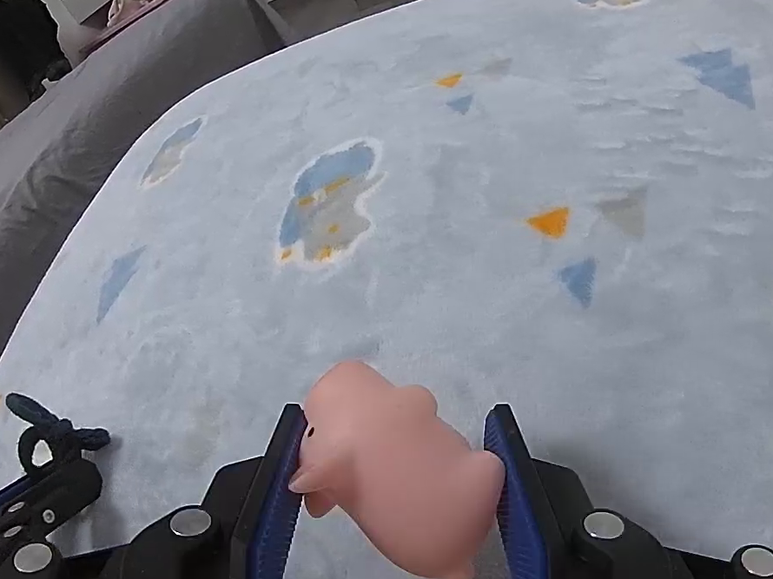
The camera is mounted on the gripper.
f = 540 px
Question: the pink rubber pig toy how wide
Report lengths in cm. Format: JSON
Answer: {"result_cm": 3}

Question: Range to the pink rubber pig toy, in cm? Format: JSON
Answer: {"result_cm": 9}

